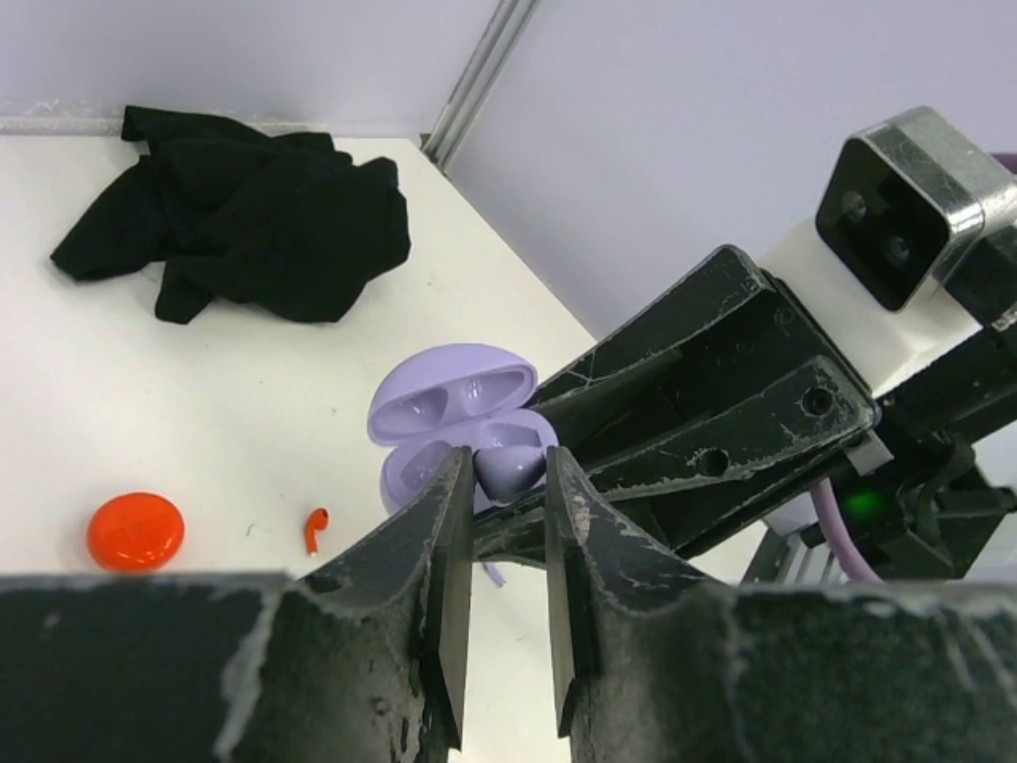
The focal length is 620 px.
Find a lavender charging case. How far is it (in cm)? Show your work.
Location: (453, 396)
Edges: (381, 445), (533, 413)
Size in the image = √((533 - 381)² + (445 - 413)²) = 155 px
Actual size ≈ 4.2 cm
Distance = focal length · actual size / size in the image = 620 · 4.2 / 155 = 16.8 cm
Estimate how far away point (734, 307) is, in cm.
18.6
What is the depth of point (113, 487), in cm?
37.7
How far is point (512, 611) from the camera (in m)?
0.47
